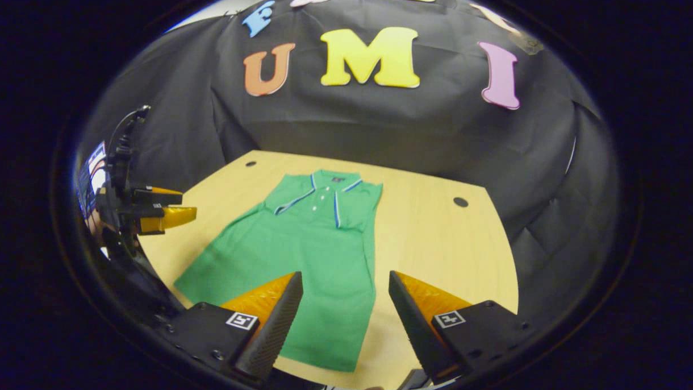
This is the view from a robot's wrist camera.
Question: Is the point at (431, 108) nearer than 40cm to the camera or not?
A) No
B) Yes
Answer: A

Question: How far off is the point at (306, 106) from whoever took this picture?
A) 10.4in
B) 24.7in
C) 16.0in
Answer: B

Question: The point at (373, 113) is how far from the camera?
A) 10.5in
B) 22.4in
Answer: B

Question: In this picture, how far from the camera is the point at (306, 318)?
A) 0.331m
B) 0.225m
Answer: B

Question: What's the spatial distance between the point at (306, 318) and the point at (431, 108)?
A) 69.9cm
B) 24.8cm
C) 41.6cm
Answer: A

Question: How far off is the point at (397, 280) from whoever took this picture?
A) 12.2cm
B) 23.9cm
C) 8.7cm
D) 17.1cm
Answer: A

